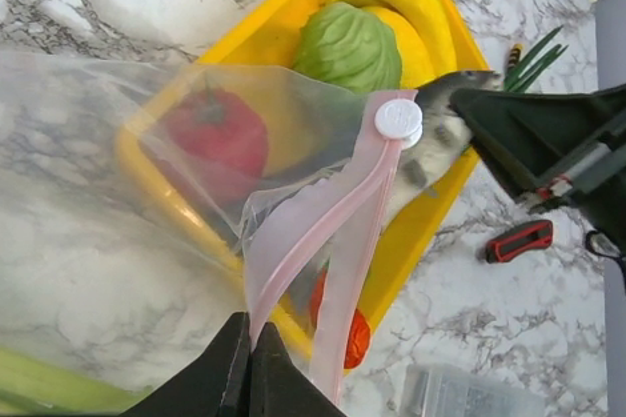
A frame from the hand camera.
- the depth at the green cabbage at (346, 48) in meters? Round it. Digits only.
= 0.40
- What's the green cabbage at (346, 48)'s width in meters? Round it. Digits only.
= 0.09
